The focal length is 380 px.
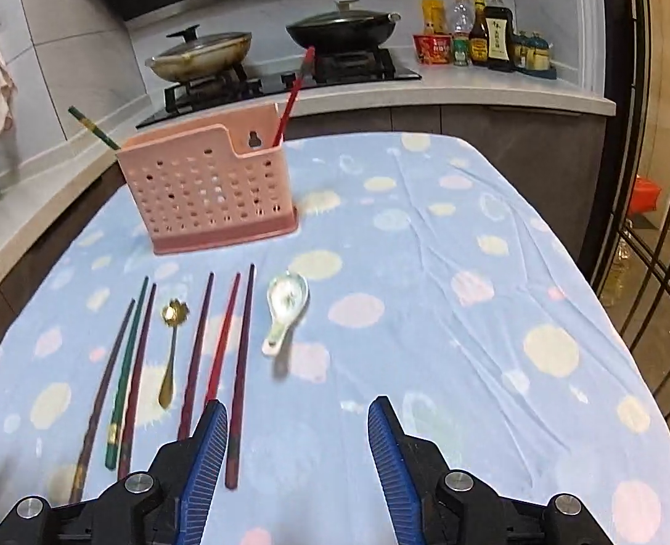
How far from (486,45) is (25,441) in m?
1.406

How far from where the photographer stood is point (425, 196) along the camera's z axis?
483mm

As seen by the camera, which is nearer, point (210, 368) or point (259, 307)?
point (210, 368)

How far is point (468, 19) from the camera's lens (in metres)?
1.060

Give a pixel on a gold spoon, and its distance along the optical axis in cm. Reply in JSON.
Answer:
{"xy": [167, 388], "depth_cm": 27.8}

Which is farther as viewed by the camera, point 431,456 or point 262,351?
point 262,351

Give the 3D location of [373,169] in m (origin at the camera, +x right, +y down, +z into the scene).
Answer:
(0.060, -0.156, 0.565)

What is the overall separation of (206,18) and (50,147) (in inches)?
28.59

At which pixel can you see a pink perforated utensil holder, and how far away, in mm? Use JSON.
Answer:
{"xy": [208, 190], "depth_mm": 397}

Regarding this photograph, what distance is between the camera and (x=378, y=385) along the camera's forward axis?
26.6cm

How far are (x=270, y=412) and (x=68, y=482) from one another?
0.175 metres

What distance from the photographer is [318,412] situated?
25.2 centimetres

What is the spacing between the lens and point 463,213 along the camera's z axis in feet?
1.454

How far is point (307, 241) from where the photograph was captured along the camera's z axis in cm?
42.4

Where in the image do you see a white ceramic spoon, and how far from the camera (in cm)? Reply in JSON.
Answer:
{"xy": [286, 307], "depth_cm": 33.6}

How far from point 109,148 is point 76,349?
668 mm

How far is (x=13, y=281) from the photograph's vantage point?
1.551 feet

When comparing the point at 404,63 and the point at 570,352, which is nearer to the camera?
the point at 570,352

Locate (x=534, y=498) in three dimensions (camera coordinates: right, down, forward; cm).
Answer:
(12.7, 13.3, 18.1)

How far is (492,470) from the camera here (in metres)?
0.202
